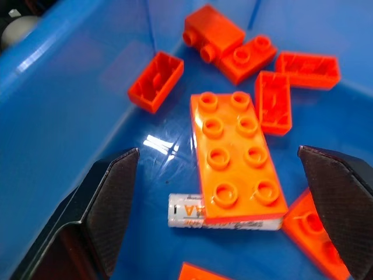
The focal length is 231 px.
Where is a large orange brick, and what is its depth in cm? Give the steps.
Position in the image: (239, 157)
Opposite edges: (197, 161), (268, 151)
Apparent size = √((268 − 197)² + (161 − 151)²) = 72 px
Real size ≈ 3.2 cm
Distance from the camera = focal length × real size ÷ apparent size = 231 × 3.2 ÷ 72 = 10.3 cm
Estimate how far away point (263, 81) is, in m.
0.13
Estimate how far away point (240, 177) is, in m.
0.10
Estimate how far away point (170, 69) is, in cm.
13.8
